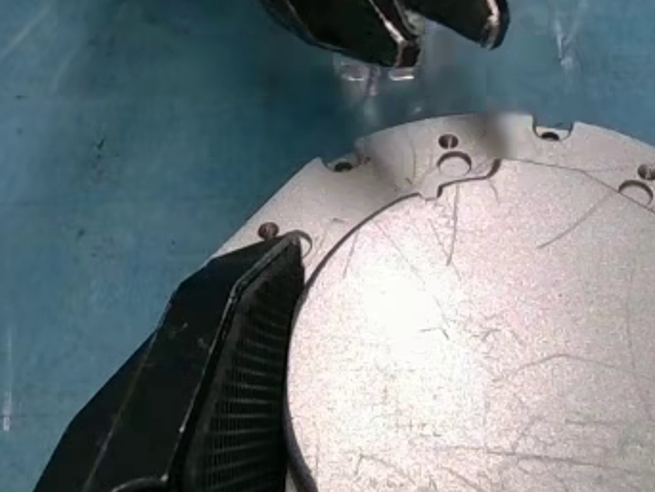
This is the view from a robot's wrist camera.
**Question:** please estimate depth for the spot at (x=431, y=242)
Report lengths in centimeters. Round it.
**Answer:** 9 centimeters

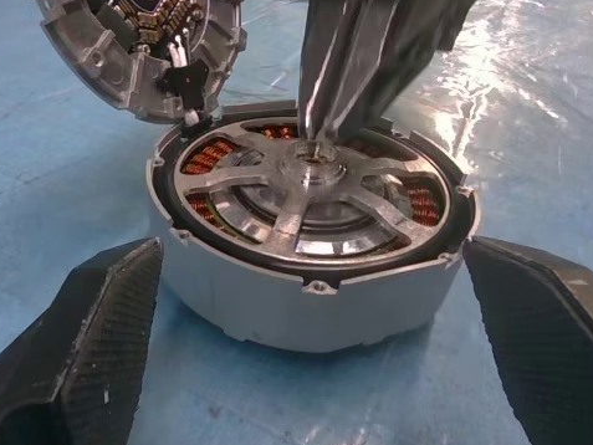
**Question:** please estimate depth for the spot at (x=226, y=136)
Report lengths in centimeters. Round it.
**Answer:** 16 centimeters

